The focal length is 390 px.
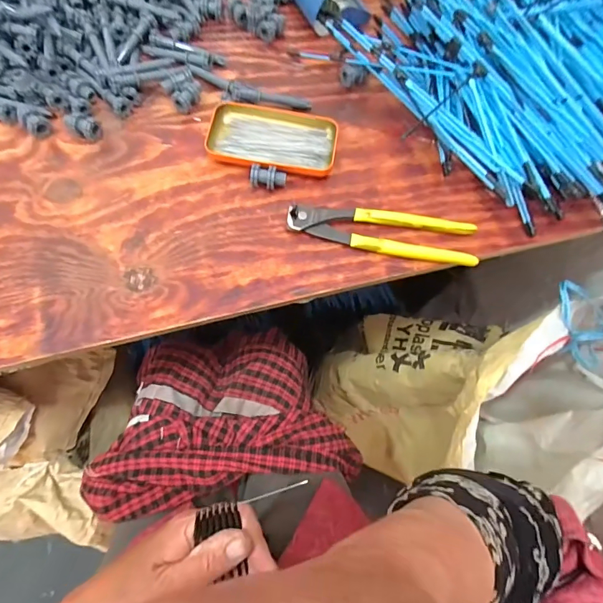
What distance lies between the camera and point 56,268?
1.290ft

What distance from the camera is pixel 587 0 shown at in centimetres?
47.9

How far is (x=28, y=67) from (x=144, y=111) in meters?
0.131

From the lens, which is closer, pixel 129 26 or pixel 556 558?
pixel 556 558

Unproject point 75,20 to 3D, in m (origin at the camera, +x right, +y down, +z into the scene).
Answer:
(-0.284, -0.354, 0.488)

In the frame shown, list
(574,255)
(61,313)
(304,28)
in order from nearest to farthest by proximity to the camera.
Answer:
(61,313)
(304,28)
(574,255)

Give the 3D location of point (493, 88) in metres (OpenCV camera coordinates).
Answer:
(0.216, -0.239, 0.436)

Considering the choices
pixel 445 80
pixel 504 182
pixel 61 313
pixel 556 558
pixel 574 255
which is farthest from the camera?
pixel 574 255

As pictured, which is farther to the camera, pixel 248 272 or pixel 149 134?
pixel 149 134

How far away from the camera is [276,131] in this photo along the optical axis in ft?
1.508

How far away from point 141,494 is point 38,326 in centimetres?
25.7

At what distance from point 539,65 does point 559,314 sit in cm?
30.6

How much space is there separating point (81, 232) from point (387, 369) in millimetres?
537

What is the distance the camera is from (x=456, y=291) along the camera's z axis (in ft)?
3.719

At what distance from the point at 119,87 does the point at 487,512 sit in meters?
0.533

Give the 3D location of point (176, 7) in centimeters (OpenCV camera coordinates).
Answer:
(-16.4, -38.6, 50.8)

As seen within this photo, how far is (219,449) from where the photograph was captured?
50.8 centimetres

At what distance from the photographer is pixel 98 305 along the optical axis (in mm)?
382

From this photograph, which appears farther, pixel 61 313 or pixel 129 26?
pixel 129 26

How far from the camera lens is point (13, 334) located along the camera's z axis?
36.8cm

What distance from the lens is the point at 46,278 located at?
0.389 metres

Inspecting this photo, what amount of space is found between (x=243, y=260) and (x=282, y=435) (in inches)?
10.04

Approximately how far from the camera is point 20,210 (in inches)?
16.29
